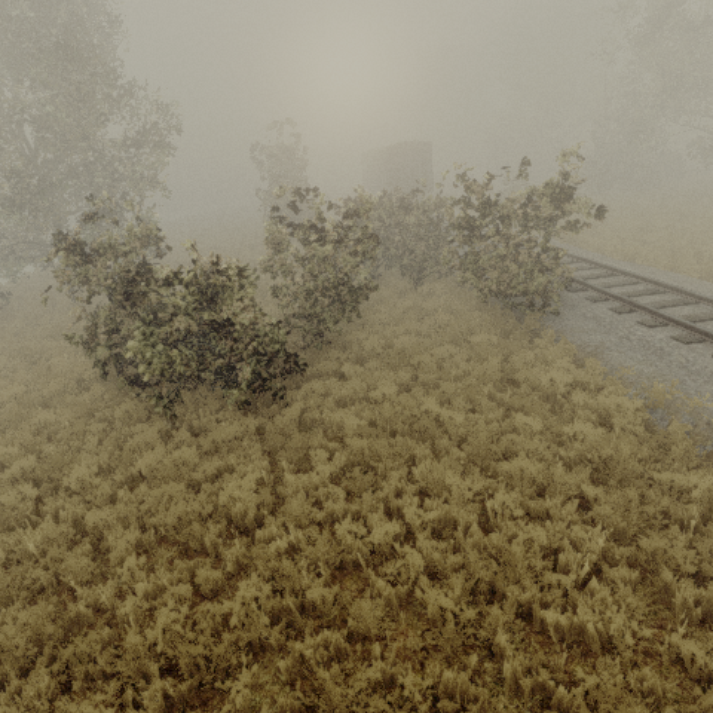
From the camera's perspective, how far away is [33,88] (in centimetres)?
1582

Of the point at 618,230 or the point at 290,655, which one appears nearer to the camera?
the point at 290,655

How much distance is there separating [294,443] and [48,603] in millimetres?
4053

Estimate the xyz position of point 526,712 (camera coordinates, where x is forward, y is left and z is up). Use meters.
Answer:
(4.79, -1.56, -3.30)

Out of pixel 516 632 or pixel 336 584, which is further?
pixel 336 584

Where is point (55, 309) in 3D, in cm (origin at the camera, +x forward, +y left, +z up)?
(1976, 1326, 210)

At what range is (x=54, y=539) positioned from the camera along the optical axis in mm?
6851

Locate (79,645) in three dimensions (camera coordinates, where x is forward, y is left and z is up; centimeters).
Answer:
(509, 301, -310)

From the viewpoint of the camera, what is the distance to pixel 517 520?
22.1ft

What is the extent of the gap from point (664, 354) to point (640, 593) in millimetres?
6135

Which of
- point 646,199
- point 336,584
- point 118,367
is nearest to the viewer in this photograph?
point 336,584

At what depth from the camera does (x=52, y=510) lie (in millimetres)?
7543

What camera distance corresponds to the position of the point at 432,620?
5.68 meters

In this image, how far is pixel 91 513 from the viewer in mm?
6947

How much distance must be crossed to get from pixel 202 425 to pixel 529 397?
655 cm

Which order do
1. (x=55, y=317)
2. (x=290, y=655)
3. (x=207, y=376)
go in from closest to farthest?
1. (x=290, y=655)
2. (x=207, y=376)
3. (x=55, y=317)

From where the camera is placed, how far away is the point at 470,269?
1255 centimetres

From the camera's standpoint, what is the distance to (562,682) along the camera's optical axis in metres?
4.91

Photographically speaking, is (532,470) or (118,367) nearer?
(532,470)

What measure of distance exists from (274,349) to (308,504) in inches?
137

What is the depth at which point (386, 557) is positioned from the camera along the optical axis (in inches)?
258

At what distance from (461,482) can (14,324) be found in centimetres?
1846
